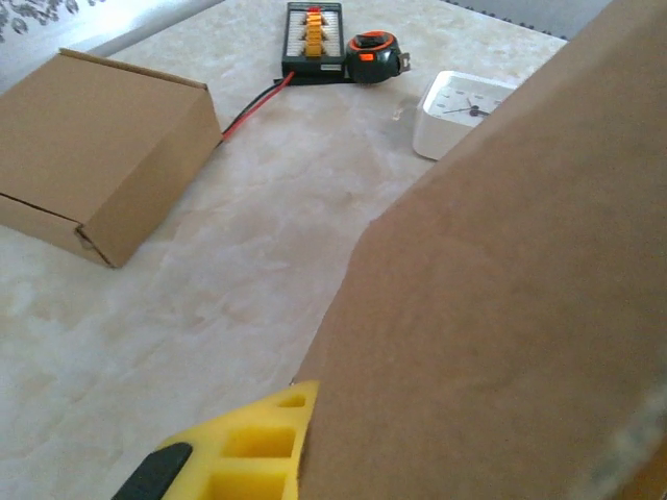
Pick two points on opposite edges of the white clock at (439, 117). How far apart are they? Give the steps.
Physical size ≈ 9.3 cm
Endpoints: (411, 146), (481, 77)
Size in the image = √((481 − 411)² + (146 − 77)²) = 98 px
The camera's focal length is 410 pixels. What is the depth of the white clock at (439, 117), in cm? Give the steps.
Depth = focal length × physical size / size in the image = 410 × 9.3 / 98 = 38.9 cm
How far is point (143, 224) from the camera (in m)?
0.300
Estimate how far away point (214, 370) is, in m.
0.251
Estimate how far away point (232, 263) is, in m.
0.298
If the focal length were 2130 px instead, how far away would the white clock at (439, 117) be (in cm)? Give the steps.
Depth = focal length × physical size / size in the image = 2130 × 9.3 / 98 = 202.1 cm
